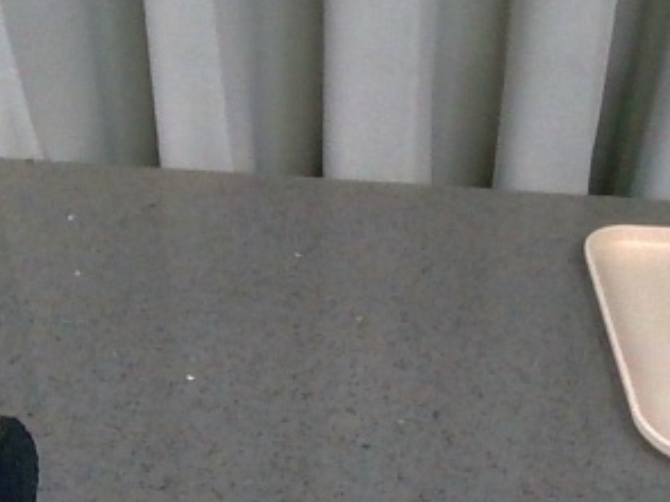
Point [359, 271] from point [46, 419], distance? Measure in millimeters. about 217mm
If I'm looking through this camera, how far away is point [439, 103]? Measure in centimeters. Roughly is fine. about 67cm
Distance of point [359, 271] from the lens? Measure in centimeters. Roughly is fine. about 58cm
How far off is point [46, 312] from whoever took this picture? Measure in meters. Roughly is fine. about 0.53m
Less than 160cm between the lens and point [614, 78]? yes
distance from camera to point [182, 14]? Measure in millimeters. about 625mm
